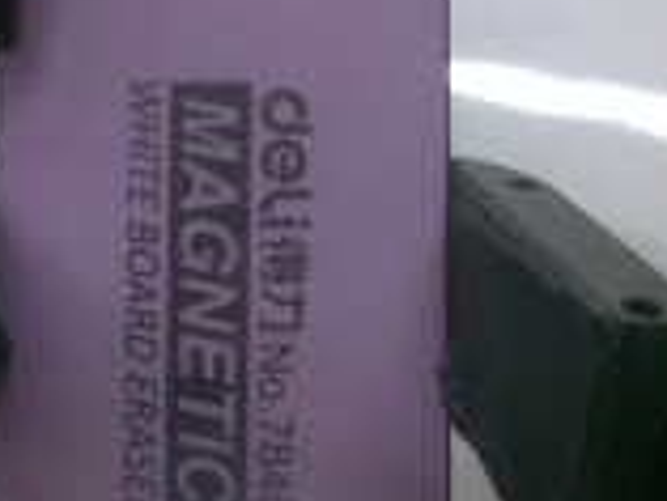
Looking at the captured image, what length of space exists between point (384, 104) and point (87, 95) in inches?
1.09

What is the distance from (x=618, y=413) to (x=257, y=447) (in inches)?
1.27

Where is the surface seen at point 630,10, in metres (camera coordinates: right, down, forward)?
(0.055, -0.047, 0.190)

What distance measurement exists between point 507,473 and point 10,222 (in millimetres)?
50

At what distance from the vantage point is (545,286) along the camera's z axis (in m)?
0.08

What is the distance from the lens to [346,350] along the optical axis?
9.0 cm

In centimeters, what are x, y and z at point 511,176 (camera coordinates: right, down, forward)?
(1.7, -0.8, 9.7)

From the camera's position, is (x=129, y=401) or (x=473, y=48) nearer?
(x=129, y=401)

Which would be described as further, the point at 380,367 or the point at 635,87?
the point at 635,87

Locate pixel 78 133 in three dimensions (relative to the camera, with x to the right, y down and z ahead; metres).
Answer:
(-0.024, -0.011, 0.083)

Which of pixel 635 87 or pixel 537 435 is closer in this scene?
pixel 537 435

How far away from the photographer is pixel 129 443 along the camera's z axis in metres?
0.09

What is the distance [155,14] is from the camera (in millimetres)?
83

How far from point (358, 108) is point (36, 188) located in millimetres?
31

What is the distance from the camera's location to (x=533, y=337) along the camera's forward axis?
81mm

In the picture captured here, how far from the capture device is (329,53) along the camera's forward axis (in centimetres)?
8.7

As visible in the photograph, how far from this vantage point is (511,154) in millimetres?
194

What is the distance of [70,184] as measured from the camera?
0.08 m

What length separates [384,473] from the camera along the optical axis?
3.63 inches
